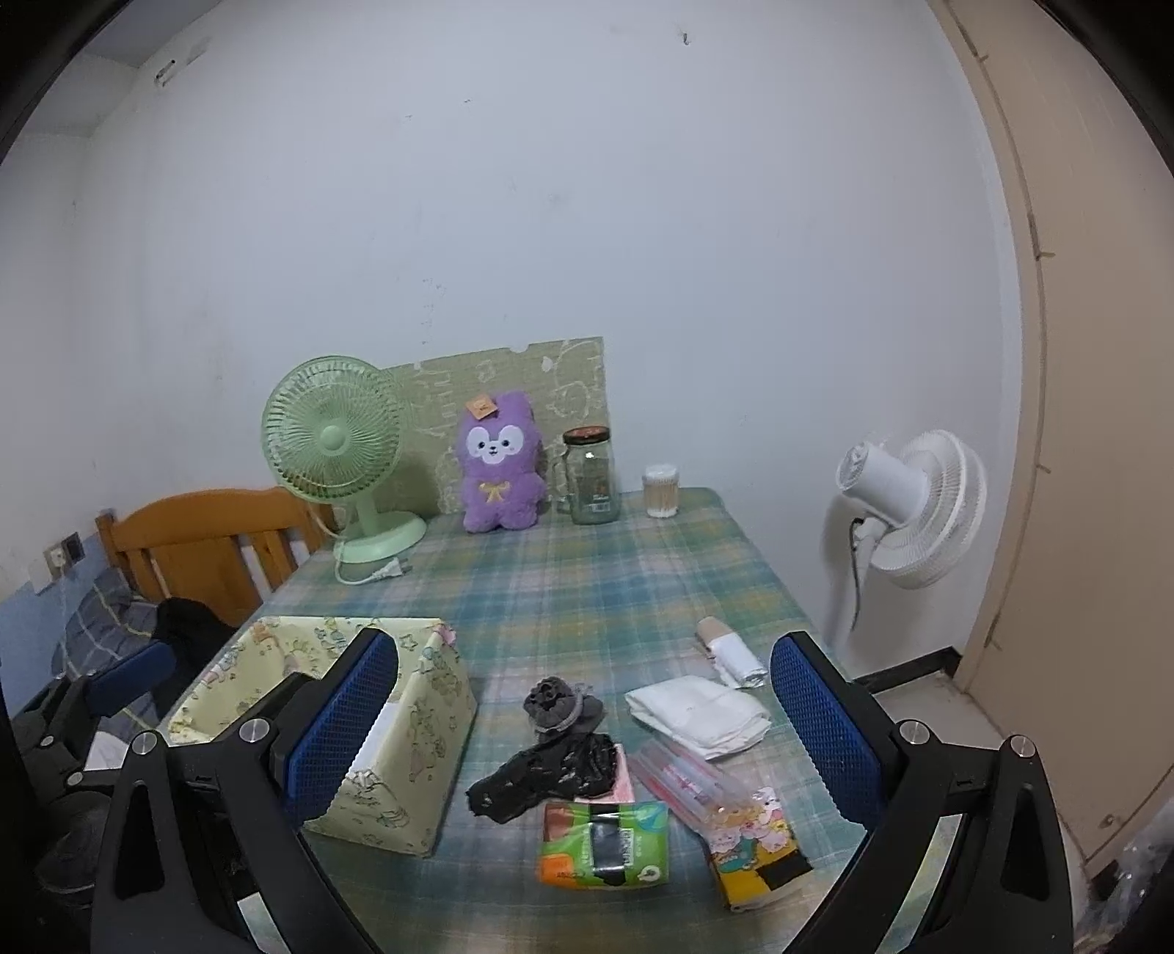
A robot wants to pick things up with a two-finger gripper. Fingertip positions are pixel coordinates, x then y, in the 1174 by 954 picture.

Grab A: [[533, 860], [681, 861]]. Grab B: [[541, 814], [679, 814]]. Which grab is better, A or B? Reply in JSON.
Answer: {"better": "A", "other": "blocked"}

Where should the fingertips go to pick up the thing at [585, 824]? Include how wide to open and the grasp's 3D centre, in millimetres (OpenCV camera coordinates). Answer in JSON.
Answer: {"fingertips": [[536, 847], [680, 860]], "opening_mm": 87, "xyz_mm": [14, 207, 208]}

